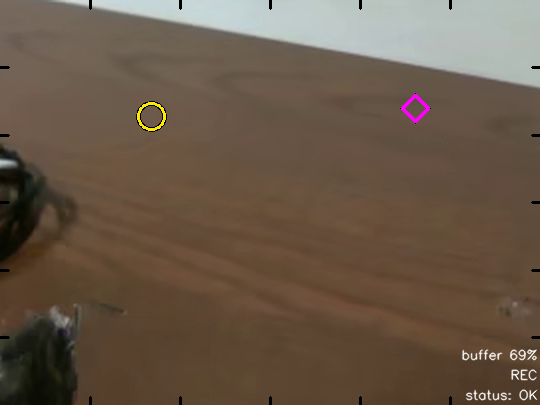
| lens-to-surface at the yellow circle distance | 0.510 meters |
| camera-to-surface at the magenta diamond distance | 0.529 meters |
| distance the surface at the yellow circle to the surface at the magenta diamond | 0.212 meters |
